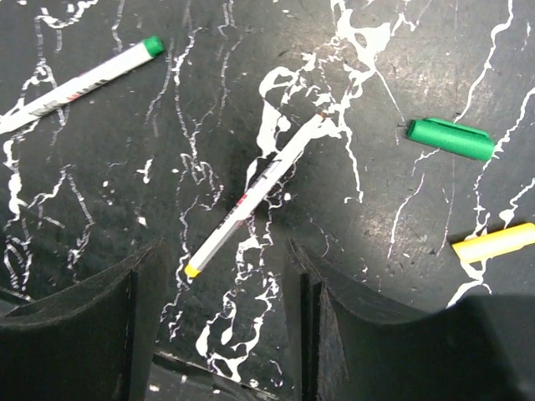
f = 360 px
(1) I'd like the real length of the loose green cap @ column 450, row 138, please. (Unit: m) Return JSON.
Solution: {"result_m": 0.043}
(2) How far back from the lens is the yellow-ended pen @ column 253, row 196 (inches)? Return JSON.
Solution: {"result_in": 8.4}
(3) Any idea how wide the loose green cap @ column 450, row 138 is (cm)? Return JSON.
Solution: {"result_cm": 1.6}
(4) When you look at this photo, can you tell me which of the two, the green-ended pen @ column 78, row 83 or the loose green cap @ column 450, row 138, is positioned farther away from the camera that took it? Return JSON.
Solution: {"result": "green-ended pen"}
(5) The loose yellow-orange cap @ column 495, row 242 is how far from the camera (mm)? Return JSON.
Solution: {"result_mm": 198}
